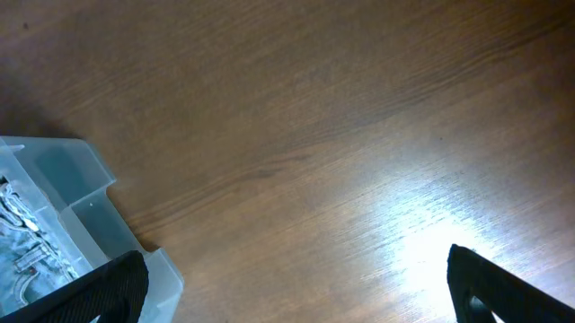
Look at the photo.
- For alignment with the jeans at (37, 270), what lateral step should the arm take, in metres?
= 0.241 to the left
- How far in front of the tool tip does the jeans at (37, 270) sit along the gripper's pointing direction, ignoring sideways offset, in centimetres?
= 13.7
